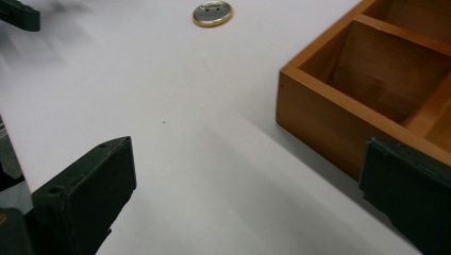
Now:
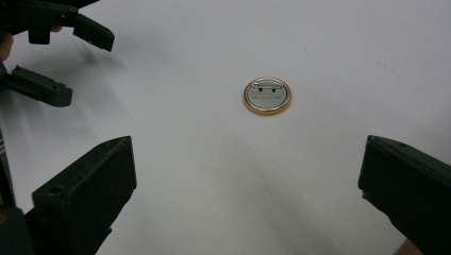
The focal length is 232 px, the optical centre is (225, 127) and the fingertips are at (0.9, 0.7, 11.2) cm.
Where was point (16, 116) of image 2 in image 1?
out of view
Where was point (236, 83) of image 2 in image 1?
[186, 9]
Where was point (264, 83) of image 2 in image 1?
[210, 5]
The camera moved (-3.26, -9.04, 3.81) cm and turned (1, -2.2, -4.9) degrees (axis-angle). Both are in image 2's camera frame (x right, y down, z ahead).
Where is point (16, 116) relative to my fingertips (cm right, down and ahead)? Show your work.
In image 1: out of view, so can't triangulate
Depth by eye ~ 24.3 cm
Right of the camera ~ -22.1 cm
Down from the camera ~ -1.2 cm
From the fingertips = (right, down, depth) - fingertips = (-22.1, -1.2, 24.3) - (0.9, 0.7, 11.2) = (-23.0, -1.9, 13.1) cm
Between the fingers? no
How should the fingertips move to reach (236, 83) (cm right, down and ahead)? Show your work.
In image 1: (186, 9)
Lens distortion: small
Without the rotation = (186, 9) rotated by (-1, 2.2, 4.9) degrees = (205, 12)
Shift in y = 12 - 83 = -71 px
Pixels from centre = 12 - 127 = -115 px
Depth = (focal length * move down - pixels from centre * move ahead) / shift = (232 * (-9.04) - (-115) * 3.81) / (-71) = (-2097.28 - (-438.15)) / (-71) = -1659.13 / (-71) = 23.4 cm
Right of the camera = (x - centre x) * depth / focal length = (236 - 225) * 23.4 / 232 = 1.1 cm
Down from the camera = (y - centre y) * depth / focal length = (83 - 127) * 23.4 / 232 = -4.4 cm
From the fingertips = (right, down, depth) - fingertips = (1.1, -4.4, 23.4) - (0.9, 0.7, 11.2) = (0.2, -5.1, 12.2) cm
Between the fingers? no
